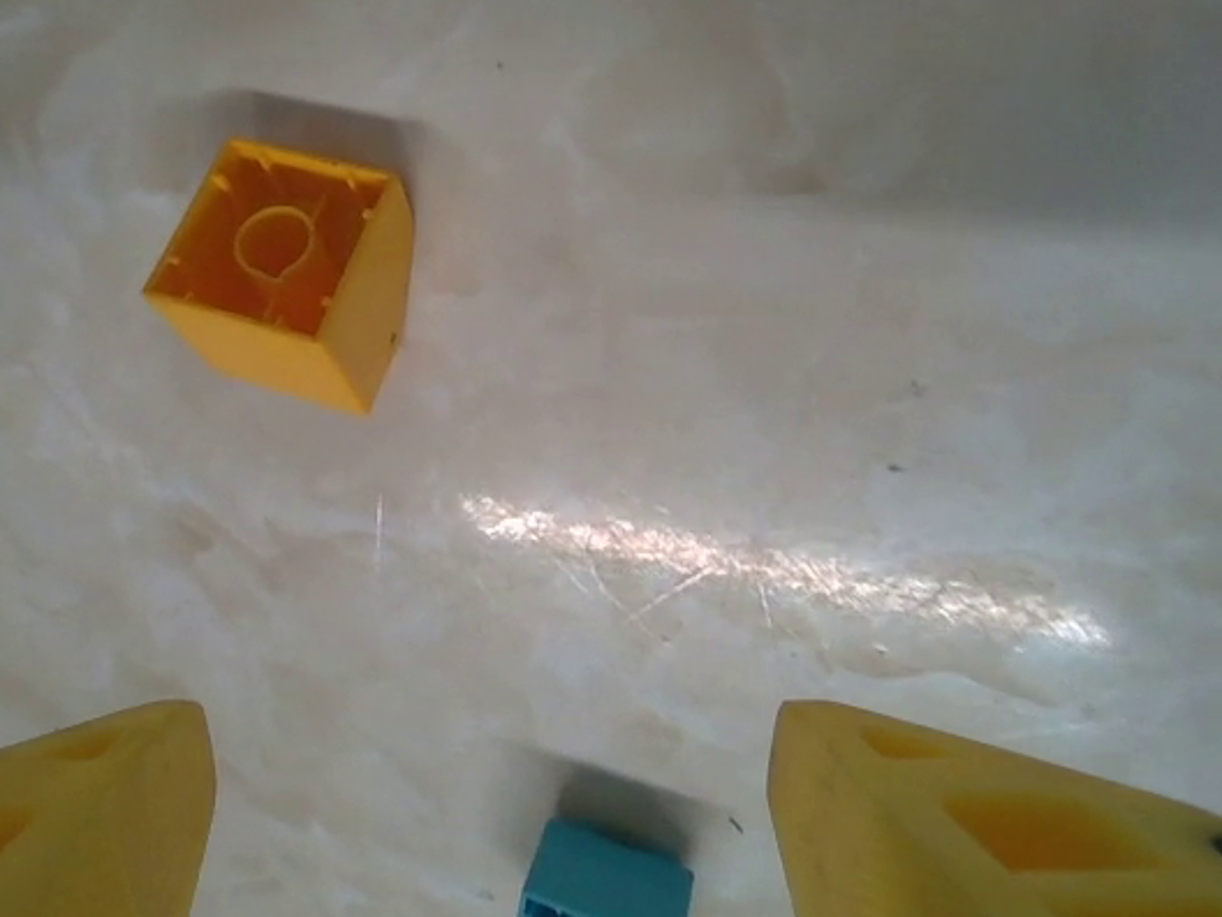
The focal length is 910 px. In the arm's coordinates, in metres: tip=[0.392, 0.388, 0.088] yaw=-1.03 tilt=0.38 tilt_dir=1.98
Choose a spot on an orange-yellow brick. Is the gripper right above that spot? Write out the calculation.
Orange-yellow brick: pixel (283, 272)
Where the gripper would land: (646, 450)
Offset right in the picture ~ -0.053 m
Offset up in the picture ~ 0.032 m
Picture right, in the arm's axes = (cos(yaw), sin(yaw)) = (cos(-1.03), sin(-1.03)) = (0.515, -0.857)
Picture up, in the arm's axes = (-sin(yaw), cos(yaw)) = (0.857, 0.515)
Move = offset right * picture right + offset up * picture up = -0.053 * (0.515, -0.857) + 0.032 * (0.857, 0.515) = (0.000, 0.062) m
Goal = tip + move = (0.392, 0.388) + (0.000, 0.062) = (0.392, 0.450) m
Length of the move = sqrt(0.000**2 + 0.062**2) = 0.062 m
Lined up (within 0.02 m)? 0.062 >= 0.02, so no
